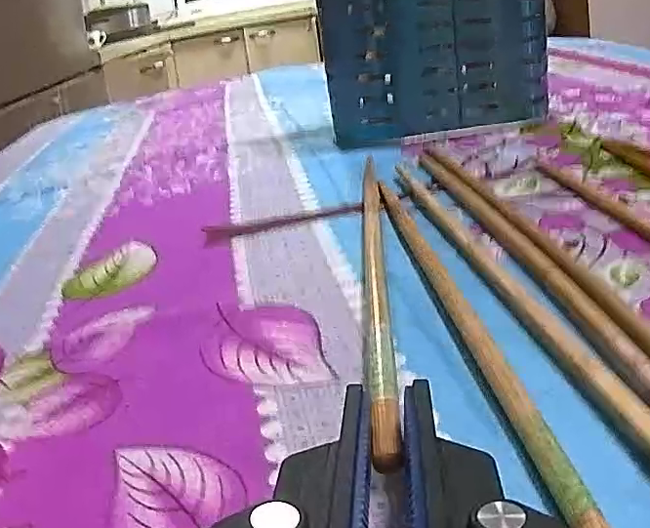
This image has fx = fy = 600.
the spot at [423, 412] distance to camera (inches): 4
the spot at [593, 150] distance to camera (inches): 12
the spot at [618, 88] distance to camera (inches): 18
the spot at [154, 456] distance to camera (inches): 6
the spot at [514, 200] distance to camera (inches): 10
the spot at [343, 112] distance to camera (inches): 14
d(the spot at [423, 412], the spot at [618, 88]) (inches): 17
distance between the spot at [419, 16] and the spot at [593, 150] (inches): 5
